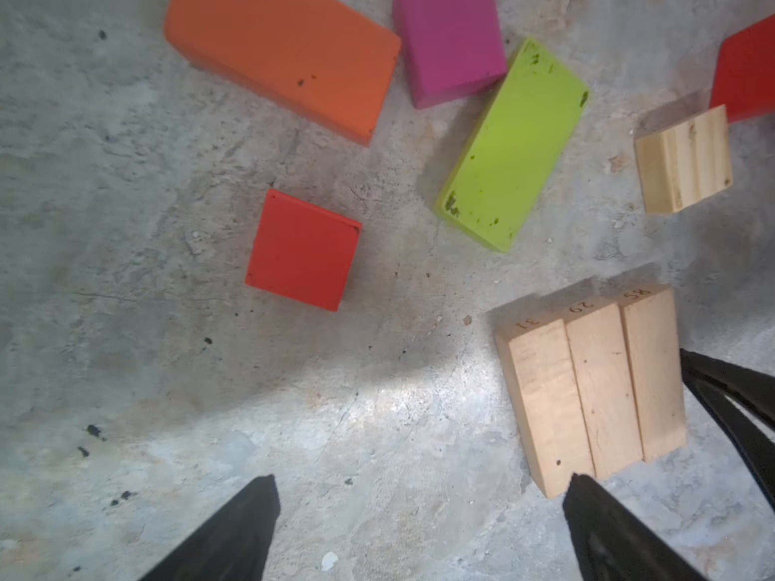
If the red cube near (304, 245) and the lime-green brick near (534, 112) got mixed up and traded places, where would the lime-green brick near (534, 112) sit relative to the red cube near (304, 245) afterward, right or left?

left

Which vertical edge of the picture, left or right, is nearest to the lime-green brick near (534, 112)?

right

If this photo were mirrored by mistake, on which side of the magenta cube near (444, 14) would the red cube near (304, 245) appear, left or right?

right

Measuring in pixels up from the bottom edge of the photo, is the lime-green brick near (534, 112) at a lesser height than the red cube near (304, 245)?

no

